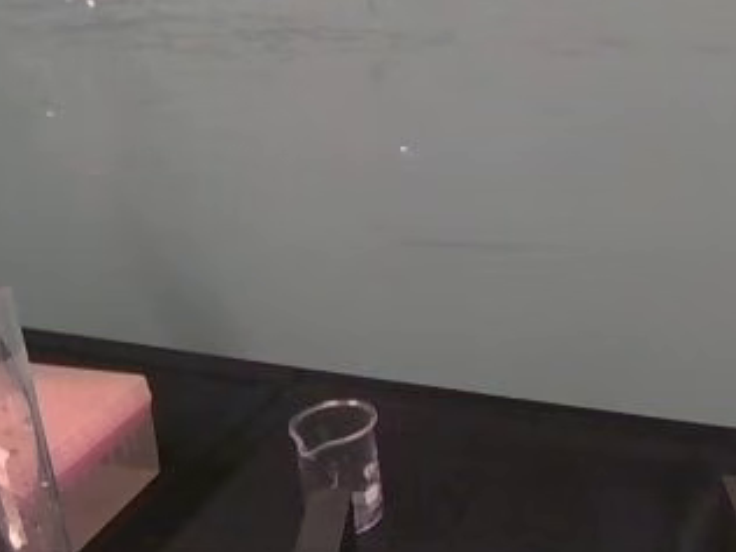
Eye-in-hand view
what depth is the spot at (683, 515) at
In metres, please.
0.406 m.
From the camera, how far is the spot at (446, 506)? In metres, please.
0.437 m.
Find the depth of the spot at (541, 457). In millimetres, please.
462 mm.
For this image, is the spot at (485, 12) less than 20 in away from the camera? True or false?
False.
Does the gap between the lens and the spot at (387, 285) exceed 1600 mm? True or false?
False.
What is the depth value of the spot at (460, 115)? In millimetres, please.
767 mm.
